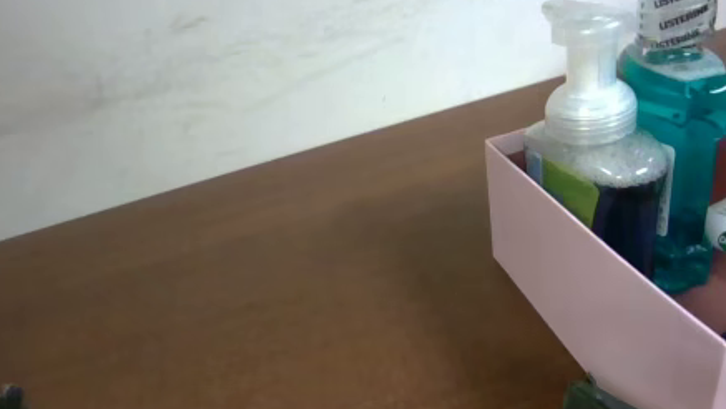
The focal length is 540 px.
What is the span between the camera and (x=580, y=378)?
0.298m

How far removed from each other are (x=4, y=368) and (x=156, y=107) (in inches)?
11.86

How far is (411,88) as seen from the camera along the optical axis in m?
0.628

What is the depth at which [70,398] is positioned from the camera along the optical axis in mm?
348

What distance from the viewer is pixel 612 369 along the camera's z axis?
269 millimetres

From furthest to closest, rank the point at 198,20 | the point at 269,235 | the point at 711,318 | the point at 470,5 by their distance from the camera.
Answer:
the point at 470,5 → the point at 198,20 → the point at 269,235 → the point at 711,318

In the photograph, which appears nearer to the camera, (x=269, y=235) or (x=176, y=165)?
(x=269, y=235)

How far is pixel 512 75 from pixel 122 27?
1.419 ft

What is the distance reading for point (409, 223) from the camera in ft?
1.502

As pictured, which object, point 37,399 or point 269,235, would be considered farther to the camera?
point 269,235

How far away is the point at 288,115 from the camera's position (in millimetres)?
608

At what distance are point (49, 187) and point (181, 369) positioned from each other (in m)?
0.350

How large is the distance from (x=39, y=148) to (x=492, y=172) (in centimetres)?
48.4

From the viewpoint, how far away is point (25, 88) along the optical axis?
1.726 ft

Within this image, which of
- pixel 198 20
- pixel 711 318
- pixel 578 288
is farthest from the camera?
pixel 198 20

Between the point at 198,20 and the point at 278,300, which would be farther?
the point at 198,20

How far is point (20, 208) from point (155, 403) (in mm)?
382

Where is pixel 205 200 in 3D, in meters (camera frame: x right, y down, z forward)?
(-0.172, -0.004, 0.573)

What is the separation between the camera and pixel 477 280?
1.253 feet

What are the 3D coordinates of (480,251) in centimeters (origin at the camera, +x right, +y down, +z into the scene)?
(8.5, 3.5, 40.7)

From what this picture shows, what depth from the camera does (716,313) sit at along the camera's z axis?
1.048 ft

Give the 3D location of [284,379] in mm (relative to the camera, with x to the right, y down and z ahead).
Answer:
(-49, 110, 331)

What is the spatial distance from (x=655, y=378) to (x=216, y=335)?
0.269 metres
